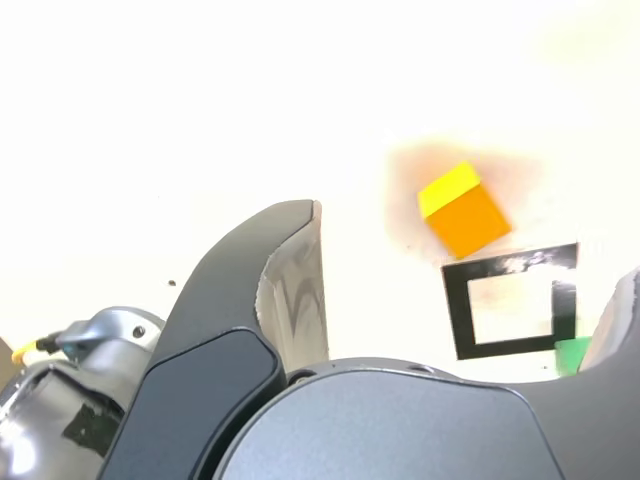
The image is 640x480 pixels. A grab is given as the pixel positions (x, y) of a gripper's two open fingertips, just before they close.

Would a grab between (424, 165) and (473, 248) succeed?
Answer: Yes

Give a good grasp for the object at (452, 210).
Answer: [[421, 227], [502, 177]]

